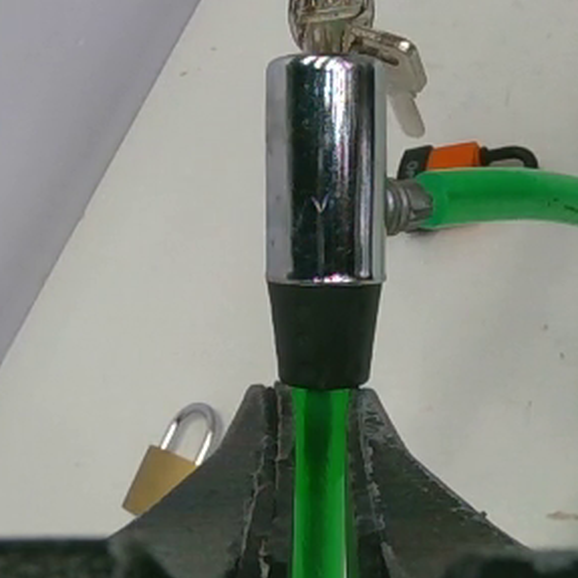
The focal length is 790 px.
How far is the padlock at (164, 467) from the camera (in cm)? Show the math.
True size ≈ 7.3 cm
Opposite edges: (130, 512), (212, 408)
Size in the image = √((212 - 130)² + (512 - 408)²) = 132 px
Distance from the camera = focal length × true size / size in the image = 790 × 7.3 / 132 = 43.7 cm
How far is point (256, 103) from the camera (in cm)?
57.1
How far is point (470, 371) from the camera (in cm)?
37.0
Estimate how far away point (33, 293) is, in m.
0.665
